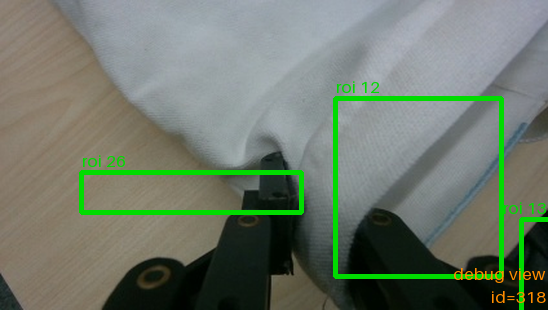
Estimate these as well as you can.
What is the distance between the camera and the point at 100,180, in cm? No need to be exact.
Around 16 cm.
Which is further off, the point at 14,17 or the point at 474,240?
The point at 14,17 is more distant.
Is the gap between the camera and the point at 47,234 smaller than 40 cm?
Yes
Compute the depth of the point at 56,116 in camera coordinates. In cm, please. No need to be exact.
Estimated at 17 cm.
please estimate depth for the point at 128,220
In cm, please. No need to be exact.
The point at 128,220 sits about 15 cm away.
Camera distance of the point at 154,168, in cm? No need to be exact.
Around 16 cm.
